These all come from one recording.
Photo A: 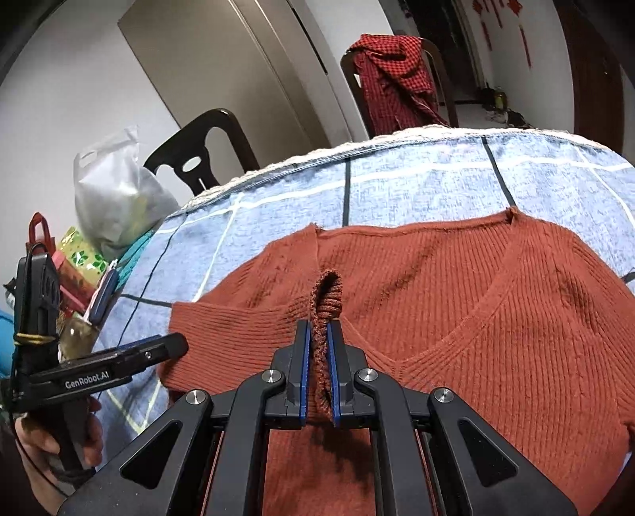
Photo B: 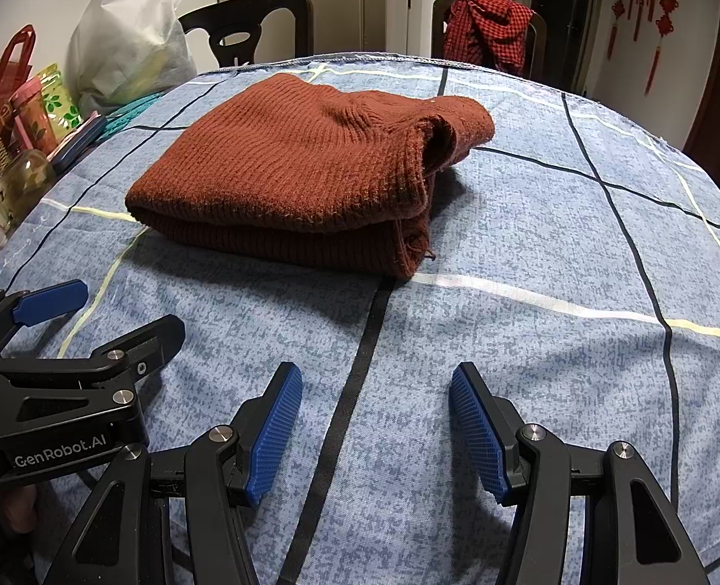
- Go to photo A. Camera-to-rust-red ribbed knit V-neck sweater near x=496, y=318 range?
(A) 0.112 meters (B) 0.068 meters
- (A)
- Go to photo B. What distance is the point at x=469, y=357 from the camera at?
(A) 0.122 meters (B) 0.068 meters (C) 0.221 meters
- (A)
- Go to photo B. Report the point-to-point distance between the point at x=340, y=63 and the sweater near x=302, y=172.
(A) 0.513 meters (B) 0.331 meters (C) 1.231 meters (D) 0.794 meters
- (B)
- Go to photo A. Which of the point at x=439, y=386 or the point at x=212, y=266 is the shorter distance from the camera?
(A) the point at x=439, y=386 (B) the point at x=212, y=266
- (A)
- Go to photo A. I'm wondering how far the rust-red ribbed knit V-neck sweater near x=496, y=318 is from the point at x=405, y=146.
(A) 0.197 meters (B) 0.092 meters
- (A)
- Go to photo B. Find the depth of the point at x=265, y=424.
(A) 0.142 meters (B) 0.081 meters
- (B)
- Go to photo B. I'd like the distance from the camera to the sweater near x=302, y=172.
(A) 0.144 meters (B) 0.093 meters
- (A)
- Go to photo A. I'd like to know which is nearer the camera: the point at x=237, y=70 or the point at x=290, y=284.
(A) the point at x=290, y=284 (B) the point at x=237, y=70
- (A)
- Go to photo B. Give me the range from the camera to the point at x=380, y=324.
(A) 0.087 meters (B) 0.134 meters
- (B)
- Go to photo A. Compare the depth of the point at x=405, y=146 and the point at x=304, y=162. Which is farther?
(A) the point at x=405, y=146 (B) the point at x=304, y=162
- (B)
